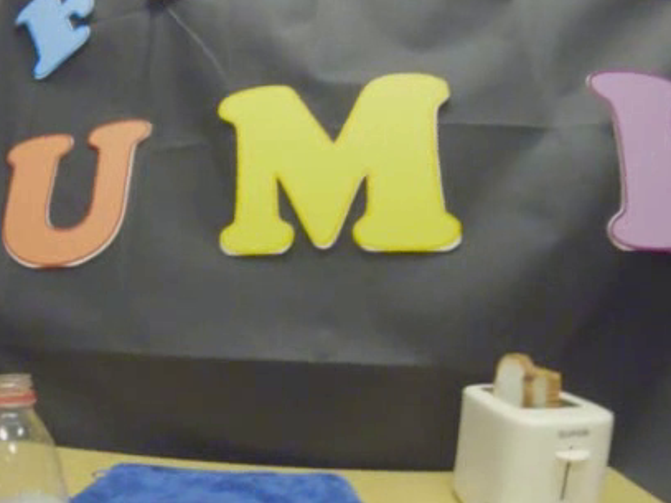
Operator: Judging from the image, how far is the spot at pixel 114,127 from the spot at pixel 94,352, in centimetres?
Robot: 45.0
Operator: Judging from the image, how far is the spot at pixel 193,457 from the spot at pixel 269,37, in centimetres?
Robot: 79.4
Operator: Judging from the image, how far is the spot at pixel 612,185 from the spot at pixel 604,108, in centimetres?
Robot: 13.2
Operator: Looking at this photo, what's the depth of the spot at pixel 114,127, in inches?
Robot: 35.3
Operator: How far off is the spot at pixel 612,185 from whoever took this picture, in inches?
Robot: 27.0
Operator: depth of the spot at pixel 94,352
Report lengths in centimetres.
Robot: 80.0
